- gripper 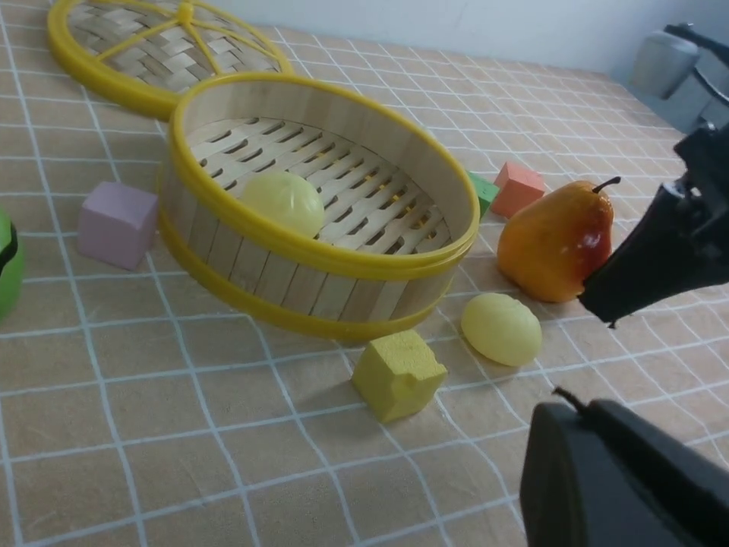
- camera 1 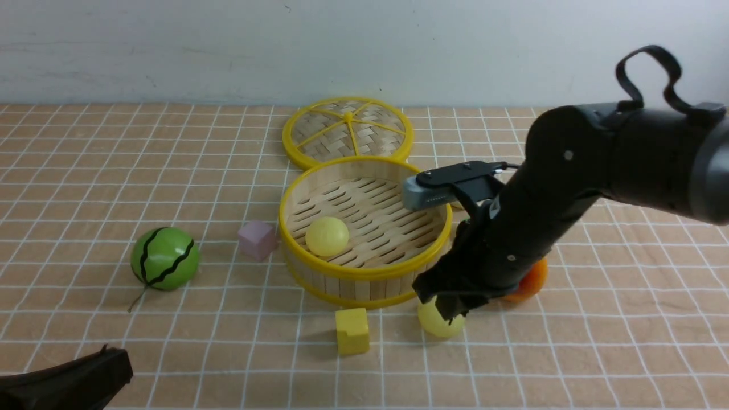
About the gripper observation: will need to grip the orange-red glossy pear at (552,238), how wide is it Something like 0.079 metres.
